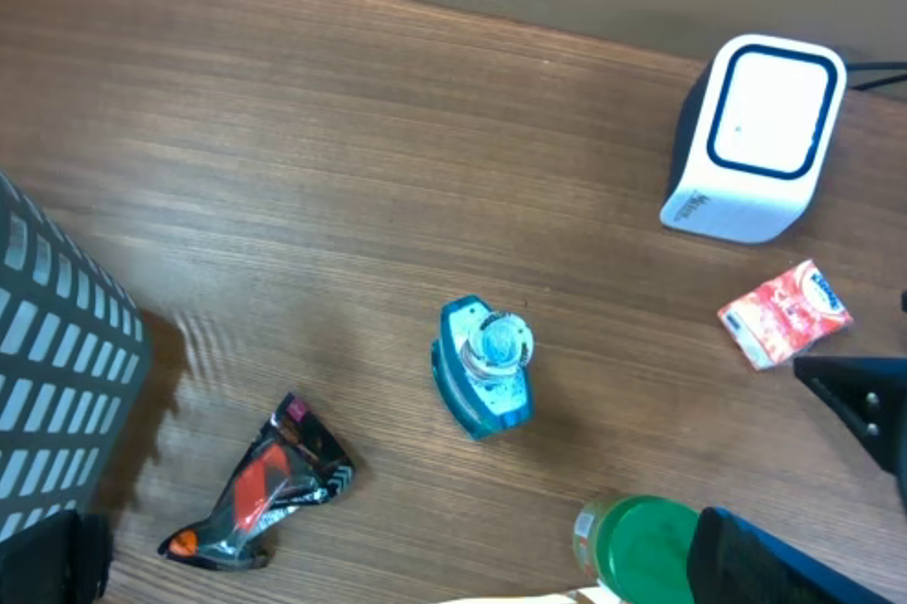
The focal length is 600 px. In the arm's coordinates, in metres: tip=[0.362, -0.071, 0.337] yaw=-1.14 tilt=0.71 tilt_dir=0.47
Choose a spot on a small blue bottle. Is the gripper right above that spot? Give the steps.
Small blue bottle: at (485, 347)
Spot straight below the gripper: (406, 496)
Error right in the image ≈ 0.038 m
Error up in the image ≈ 0.072 m
Image right, in the arm's axes = (cos(yaw), sin(yaw)) = (cos(-1.14), sin(-1.14)) = (0.418, -0.909)
Image up, in the arm's axes = (-sin(yaw), cos(yaw)) = (0.909, 0.418)
Move = error right · image right + error up · image up = 0.038 · (0.418, -0.909) + 0.072 · (0.909, 0.418) = (0.081, -0.004) m
Goal = tip + move = (0.362, -0.071) + (0.081, -0.004) = (0.443, -0.075) m
Distance to move = √(0.081² + (-0.004)²) = 0.081 m
Lined up (within 0.02 m)? 0.081 ≥ 0.02, so no
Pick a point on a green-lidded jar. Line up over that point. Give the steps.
Green-lidded jar: at (636, 529)
Spot straight below the gripper: (406, 496)
Error right in the image ≈ 0.135 m
Error up in the image ≈ -0.016 m
Image right, in the arm's axes = (cos(yaw), sin(yaw)) = (cos(-1.14), sin(-1.14)) = (0.418, -0.909)
Image up, in the arm's axes = (-sin(yaw), cos(yaw)) = (0.909, 0.418)
Move = error right · image right + error up · image up = 0.135 · (0.418, -0.909) + (-0.016) · (0.909, 0.418) = (0.042, -0.129) m
Goal = tip + move = (0.362, -0.071) + (0.042, -0.129) = (0.404, -0.200) m
Distance to move = √(0.042² + (-0.129)²) = 0.136 m
Already lined up (within 0.02 m)? 0.136 ≥ 0.02, so no
